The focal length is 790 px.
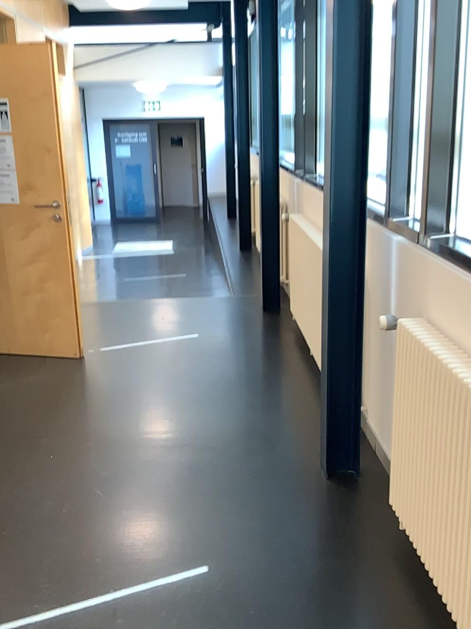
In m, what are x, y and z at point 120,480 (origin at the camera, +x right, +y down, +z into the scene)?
(-0.51, 0.75, 3.51)

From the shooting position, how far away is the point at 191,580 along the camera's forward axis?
2716mm

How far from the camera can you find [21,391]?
474 centimetres

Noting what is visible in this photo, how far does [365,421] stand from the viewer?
3.96m

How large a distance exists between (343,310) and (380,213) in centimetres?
81

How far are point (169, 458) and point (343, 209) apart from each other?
1494 mm

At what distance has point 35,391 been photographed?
4.73 meters

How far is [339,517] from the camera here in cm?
314

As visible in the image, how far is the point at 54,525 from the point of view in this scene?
10.2 ft

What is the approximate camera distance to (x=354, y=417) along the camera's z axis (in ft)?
12.5

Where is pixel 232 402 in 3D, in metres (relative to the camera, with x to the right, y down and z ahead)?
(-0.02, 0.50, 4.43)

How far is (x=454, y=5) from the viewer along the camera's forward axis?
2.76 metres

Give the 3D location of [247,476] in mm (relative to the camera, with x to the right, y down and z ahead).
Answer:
(52, 733, 3520)

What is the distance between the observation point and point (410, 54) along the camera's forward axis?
290 centimetres

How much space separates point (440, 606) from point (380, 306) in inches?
56.8
